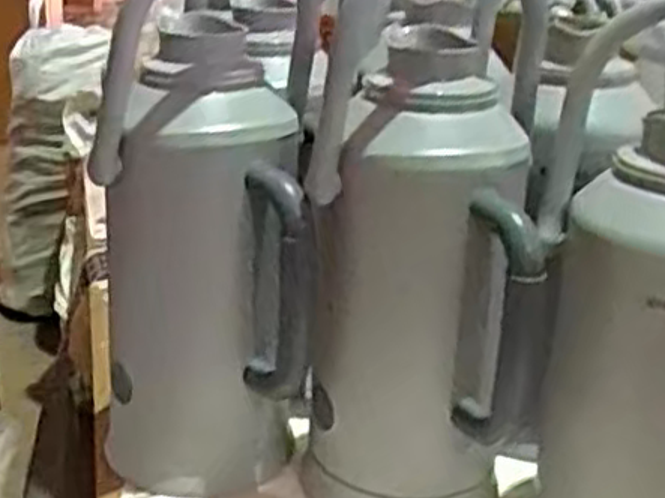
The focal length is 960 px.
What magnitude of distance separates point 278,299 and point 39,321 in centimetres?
195.2

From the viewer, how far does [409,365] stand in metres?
0.749

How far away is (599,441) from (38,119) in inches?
68.04

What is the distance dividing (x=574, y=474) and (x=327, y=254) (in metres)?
0.249

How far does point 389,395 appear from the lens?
0.758 meters

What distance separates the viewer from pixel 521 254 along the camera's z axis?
664mm

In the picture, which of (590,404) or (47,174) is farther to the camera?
(47,174)

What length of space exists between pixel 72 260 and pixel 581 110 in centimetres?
115.5

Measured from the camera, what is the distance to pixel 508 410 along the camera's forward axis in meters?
0.722

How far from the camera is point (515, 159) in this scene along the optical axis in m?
0.676

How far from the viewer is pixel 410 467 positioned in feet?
2.513

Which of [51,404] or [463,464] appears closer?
[463,464]

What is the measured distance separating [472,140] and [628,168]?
0.363 ft

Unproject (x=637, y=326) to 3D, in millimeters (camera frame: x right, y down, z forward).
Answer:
(204, 51, 645)

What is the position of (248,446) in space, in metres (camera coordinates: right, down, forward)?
(-0.071, 0.167, 0.814)

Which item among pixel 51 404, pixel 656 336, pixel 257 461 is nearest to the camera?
pixel 656 336

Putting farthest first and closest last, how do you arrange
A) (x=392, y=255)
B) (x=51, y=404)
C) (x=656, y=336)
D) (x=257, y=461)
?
1. (x=51, y=404)
2. (x=257, y=461)
3. (x=392, y=255)
4. (x=656, y=336)

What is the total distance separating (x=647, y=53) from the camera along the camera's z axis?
100.9 centimetres

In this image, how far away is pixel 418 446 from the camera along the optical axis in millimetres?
760

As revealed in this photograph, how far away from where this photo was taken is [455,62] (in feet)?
2.206

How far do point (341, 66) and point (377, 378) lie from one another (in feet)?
0.828

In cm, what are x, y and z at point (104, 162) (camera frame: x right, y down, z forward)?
(-17.3, -6.5, 72.2)

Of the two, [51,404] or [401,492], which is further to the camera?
[51,404]
